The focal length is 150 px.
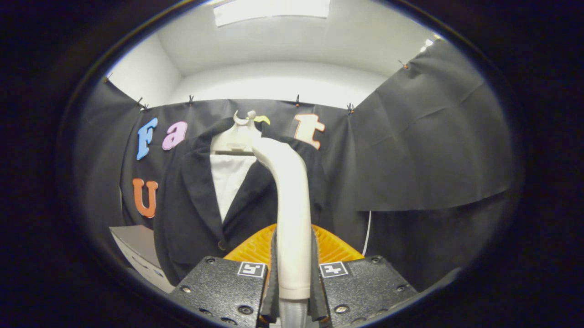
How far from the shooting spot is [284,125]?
34.51 inches

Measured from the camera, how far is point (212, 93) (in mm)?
905

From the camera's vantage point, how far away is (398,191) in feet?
1.615

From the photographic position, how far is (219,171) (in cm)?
29.1

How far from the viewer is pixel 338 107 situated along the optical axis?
3.238ft

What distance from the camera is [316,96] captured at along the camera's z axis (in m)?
0.993

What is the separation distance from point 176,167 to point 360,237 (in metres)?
0.978

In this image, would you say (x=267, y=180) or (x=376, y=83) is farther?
(x=376, y=83)

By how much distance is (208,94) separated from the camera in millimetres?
891

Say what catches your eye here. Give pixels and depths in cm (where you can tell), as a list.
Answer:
- hanger (237, 136)
- garment steamer (292, 214)
- dark jacket (196, 214): 23.2 cm

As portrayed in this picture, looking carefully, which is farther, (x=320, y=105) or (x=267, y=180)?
(x=320, y=105)

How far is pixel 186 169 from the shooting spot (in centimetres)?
26.5

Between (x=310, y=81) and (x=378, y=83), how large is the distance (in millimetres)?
903

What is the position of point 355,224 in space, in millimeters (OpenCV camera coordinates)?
(358, 412, 770)

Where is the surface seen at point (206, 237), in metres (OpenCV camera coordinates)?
(-0.179, 0.165, 0.217)

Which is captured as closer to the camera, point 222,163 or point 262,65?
point 222,163

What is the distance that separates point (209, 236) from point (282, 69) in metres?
1.459

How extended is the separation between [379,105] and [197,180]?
83.0 centimetres
